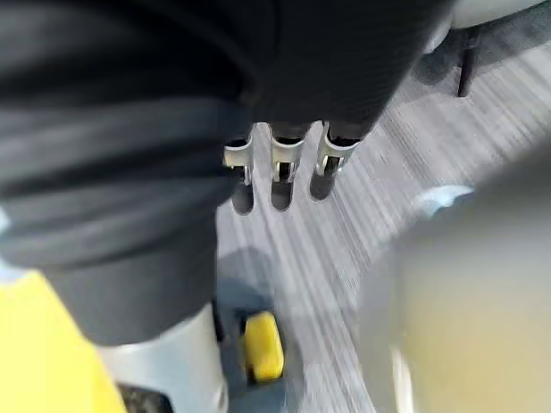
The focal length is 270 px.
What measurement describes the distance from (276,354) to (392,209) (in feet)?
1.224

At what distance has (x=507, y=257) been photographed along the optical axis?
0.103 metres

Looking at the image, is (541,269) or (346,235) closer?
(541,269)

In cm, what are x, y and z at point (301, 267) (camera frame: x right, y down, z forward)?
(5.7, 13.9, 60.9)

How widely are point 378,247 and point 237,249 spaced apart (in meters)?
0.349

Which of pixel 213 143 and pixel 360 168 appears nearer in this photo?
pixel 213 143

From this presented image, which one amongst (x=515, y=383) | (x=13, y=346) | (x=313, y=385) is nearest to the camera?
(x=515, y=383)

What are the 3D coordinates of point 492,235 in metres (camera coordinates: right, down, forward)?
(0.085, 0.012, 0.108)

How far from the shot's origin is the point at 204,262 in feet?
0.194

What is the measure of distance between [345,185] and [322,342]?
1.113 ft

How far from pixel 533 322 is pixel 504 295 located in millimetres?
11

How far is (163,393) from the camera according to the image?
0.185ft

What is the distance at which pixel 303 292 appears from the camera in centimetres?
58.6

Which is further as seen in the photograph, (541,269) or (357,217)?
(357,217)

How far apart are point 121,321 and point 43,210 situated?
0.079ft

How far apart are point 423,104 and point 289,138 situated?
23.50 inches

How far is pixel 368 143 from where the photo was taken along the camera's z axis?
0.629 meters

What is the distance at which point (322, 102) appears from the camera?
7.2 cm

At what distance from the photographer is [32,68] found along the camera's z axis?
3.4 centimetres

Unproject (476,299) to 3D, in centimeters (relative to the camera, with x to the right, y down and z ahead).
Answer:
(7.8, 3.6, 10.6)

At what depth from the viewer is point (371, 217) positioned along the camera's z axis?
0.572 metres

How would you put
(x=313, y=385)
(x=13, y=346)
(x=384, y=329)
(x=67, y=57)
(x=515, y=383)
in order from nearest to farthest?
(x=67, y=57)
(x=515, y=383)
(x=384, y=329)
(x=13, y=346)
(x=313, y=385)

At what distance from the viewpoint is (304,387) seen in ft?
1.707
